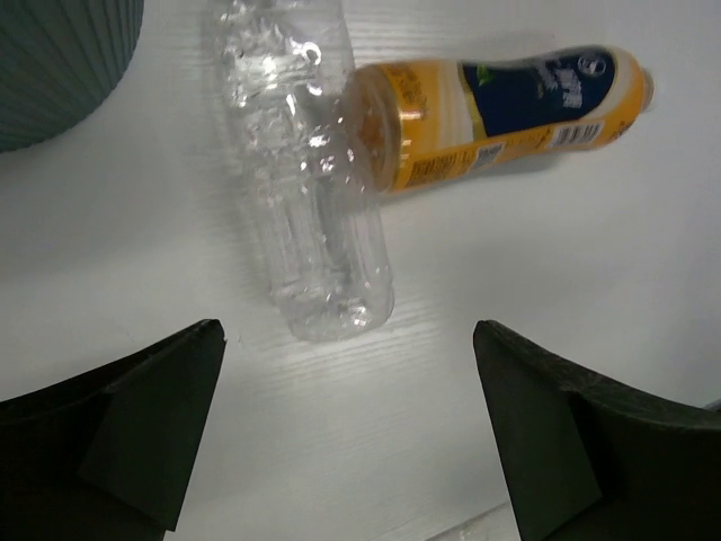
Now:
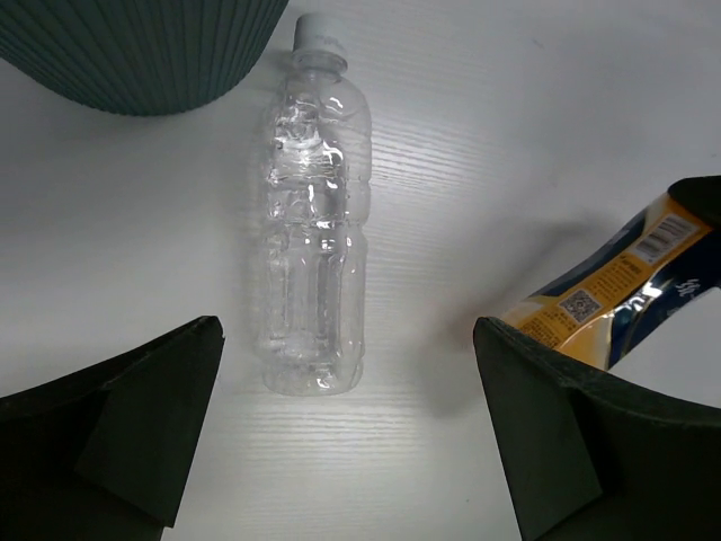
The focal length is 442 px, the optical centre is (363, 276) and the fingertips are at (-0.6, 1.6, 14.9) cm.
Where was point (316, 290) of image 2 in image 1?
[321, 220]
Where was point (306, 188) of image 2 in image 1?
[283, 102]
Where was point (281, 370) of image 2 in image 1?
[306, 315]
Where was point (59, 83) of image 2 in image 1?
out of view
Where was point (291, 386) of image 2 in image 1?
[324, 331]
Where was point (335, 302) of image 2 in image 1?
[350, 228]
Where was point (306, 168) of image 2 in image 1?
[277, 76]
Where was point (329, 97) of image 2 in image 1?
out of view
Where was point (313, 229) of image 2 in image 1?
[306, 150]
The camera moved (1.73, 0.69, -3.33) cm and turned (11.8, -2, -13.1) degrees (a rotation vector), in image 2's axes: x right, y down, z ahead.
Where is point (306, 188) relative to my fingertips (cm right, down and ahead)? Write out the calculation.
In image 1: (283, 102)
Lens distortion: small
Corrected for the turn = (283, 102) rotated by (-11.8, 2, 13.1) degrees = (332, 190)
Shift in x = 332 - 306 = 26 px
Pixels from centre = 332 - 363 = -31 px
Depth = (focal length × move right - pixels from centre × move ahead) / shift = (442 × 1.73 - (-31) × (-3.33)) / 26 = (764.66 - 103.23) / 26 = 661.43 / 26 = 25.4 cm
Right of the camera = (x - centre x) × depth / focal length = (306 - 363) × 25.4 / 442 = -3.3 cm
Down from the camera = (y - centre y) × depth / focal length = (188 - 276) × 25.4 / 442 = -5.1 cm
From the fingertips = (right, down, depth) - fingertips = (-3.3, -5.1, 25.4) - (-0.6, 1.6, 14.9) = (-2.7, -6.7, 10.5) cm
Between the fingers? no
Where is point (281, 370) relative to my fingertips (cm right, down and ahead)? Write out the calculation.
In image 1: (306, 315)
Lens distortion: small
Corrected for the turn = (306, 315) rotated by (-11.8, 2, 13.1) degrees = (302, 396)
Shift in y = 396 - 370 = 26 px
Pixels from centre = 396 - 276 = 120 px
Depth = (focal length × move down - pixels from centre × move ahead) / shift = (442 × 0.69 - 120 × (-3.33)) / 26 = (304.98 - (-399.6)) / 26 = 704.58 / 26 = 27.1 cm
Right of the camera = (x - centre x) × depth / focal length = (281 - 363) × 27.1 / 442 = -5.0 cm
Down from the camera = (y - centre y) × depth / focal length = (370 - 276) × 27.1 / 442 = 5.8 cm
From the fingertips = (right, down, depth) - fingertips = (-5.0, 5.8, 27.1) - (-0.6, 1.6, 14.9) = (-4.4, 4.2, 12.2) cm
Between the fingers? no
